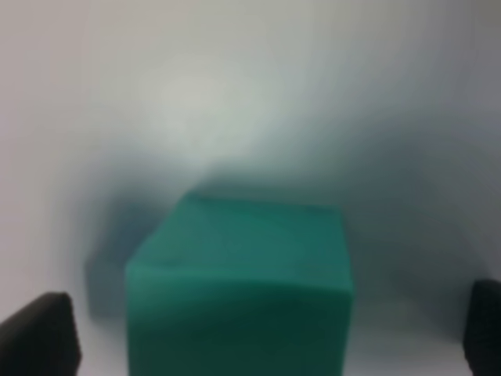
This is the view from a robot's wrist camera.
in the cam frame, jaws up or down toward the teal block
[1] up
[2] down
1
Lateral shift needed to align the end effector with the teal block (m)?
left: 0.005 m
